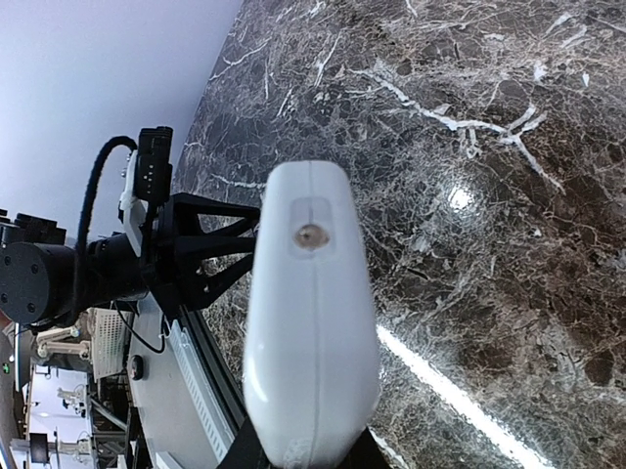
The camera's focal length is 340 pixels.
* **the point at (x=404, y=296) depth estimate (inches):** 8.4
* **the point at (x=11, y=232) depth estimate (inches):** 8.9
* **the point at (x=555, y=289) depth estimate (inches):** 5.4
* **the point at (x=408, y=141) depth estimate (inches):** 9.1
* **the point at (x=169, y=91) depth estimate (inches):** 27.3
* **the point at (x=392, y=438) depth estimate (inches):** 2.9
